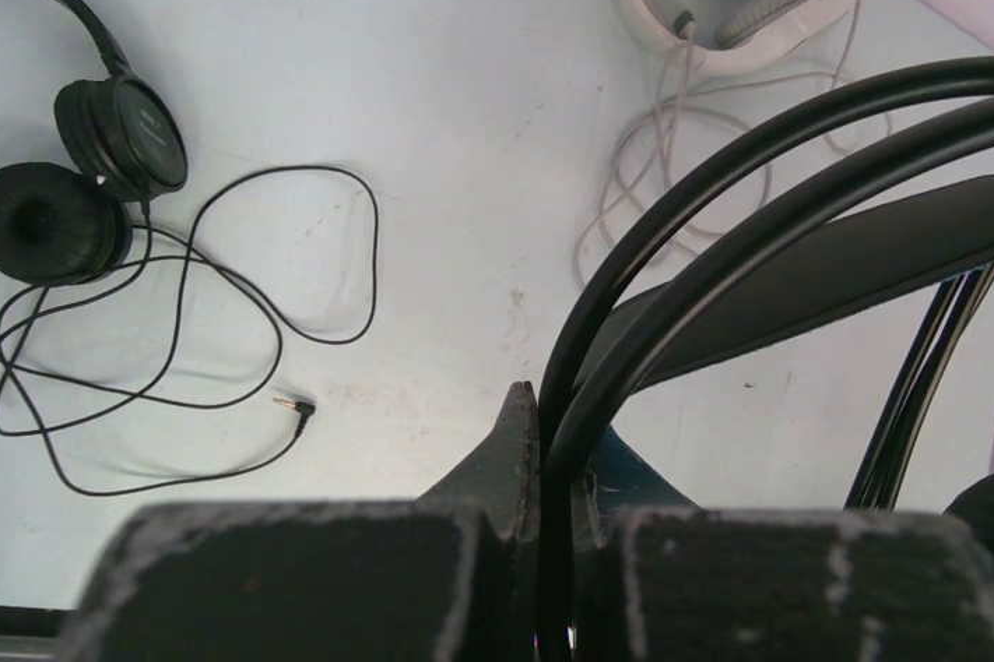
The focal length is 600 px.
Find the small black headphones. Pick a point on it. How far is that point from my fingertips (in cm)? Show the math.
Where the fingertips would meet: pixel (558, 399), depth ~ 14.9 cm
Small black headphones: pixel (51, 222), depth ~ 32.8 cm
Ahead = object depth - fingertip depth = 32.8 - 14.9 = 17.9 cm
Right of the fingertips ~ -28.2 cm
Down from the fingertips ~ -7.6 cm
Distance = sqrt(ahead**2 + right**2 + down**2) = sqrt(17.9**2 + (-28.2)**2 + (-7.6)**2) = 34.3 cm
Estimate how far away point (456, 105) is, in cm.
45.4
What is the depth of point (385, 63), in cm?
43.4
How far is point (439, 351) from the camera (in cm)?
45.2
